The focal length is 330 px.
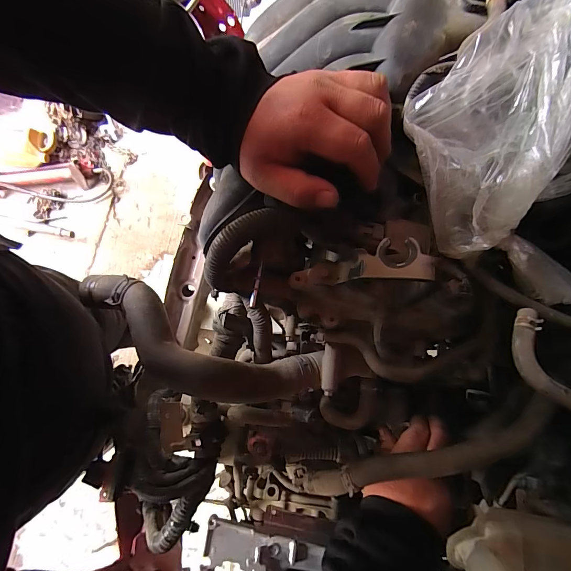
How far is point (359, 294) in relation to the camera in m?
0.33

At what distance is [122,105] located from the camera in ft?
0.92

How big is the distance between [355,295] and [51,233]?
1.58 metres

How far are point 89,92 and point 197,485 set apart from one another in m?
0.47

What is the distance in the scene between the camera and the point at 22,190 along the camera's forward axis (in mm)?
1485

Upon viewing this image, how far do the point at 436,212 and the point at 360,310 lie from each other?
128 millimetres

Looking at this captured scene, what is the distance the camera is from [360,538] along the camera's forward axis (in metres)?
0.34

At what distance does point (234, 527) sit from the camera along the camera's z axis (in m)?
0.41

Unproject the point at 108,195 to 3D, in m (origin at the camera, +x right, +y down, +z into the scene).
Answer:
(-0.810, -0.414, 1.515)

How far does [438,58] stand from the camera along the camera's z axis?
0.953 feet

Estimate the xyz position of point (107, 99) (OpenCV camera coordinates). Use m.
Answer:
(-0.147, -0.154, 0.274)

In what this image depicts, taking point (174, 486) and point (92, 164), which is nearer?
point (174, 486)

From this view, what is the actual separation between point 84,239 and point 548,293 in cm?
165.3

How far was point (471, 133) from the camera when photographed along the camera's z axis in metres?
0.29

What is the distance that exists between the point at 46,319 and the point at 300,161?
0.954ft

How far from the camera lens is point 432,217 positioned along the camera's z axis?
0.28m

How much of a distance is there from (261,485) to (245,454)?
4.8cm

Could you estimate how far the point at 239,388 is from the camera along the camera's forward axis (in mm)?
345

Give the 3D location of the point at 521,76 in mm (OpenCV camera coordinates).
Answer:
(182, -161, 255)

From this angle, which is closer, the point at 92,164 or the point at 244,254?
the point at 244,254

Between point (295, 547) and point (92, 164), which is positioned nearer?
point (295, 547)

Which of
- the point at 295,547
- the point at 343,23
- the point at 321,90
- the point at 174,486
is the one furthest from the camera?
the point at 174,486

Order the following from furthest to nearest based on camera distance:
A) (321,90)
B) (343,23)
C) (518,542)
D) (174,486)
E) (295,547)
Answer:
(174,486), (295,547), (343,23), (518,542), (321,90)
